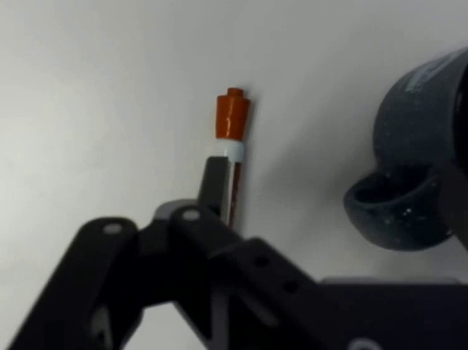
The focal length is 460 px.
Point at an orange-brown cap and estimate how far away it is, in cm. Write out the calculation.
Pixel: (232, 102)
Endpoints: (230, 138), (234, 88)
Size in pixels = sqrt((234 - 230)**2 + (138 - 88)**2) = 50 px
Real size ~ 2.8 cm
Depth = focal length * real size / size in pixels = 460 * 2.8 / 50 = 25.8 cm
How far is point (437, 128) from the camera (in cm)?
18.3
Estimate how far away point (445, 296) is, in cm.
9.2
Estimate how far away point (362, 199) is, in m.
0.23
